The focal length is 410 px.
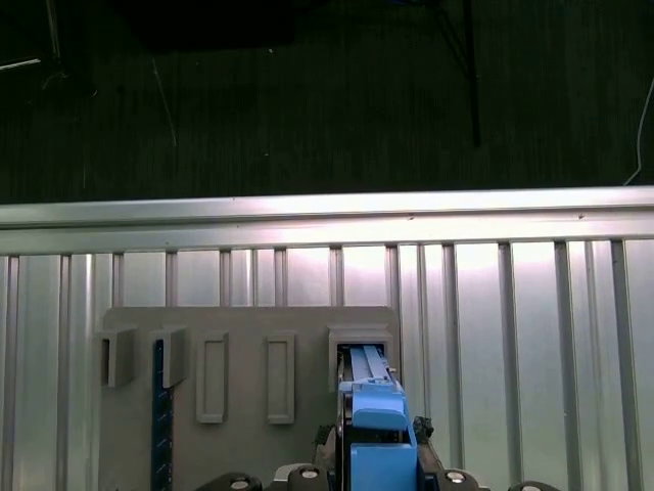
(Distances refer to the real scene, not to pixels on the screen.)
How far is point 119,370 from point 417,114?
3.251 ft

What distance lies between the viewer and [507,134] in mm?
1060

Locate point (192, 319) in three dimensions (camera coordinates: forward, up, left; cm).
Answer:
(27.2, -4.7, 9.0)

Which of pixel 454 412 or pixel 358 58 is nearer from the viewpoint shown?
pixel 454 412

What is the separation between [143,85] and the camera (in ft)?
3.56

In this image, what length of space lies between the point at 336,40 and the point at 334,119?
8.45 inches

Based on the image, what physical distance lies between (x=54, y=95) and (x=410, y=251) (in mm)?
1209

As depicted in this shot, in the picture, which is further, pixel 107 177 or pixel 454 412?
pixel 107 177

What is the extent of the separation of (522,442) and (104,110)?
1.21m

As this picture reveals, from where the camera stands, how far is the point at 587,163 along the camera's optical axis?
1058mm

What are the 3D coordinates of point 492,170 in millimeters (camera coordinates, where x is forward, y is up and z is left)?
(1058, 208, -434)

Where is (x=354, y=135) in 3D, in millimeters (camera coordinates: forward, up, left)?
(1066, 301, -72)

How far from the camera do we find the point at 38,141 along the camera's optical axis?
1085mm

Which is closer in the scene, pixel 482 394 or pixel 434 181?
pixel 482 394

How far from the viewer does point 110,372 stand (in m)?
0.25

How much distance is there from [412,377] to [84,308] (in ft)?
0.77

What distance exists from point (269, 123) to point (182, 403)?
3.015 feet

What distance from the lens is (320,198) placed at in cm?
28.1

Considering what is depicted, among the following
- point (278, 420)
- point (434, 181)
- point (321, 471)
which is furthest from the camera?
point (434, 181)

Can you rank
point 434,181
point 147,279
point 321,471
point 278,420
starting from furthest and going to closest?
1. point 434,181
2. point 147,279
3. point 278,420
4. point 321,471

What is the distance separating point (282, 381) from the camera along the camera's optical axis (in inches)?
10.33

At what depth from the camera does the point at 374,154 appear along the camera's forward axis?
106.4cm

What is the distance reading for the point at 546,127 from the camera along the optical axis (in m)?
1.06
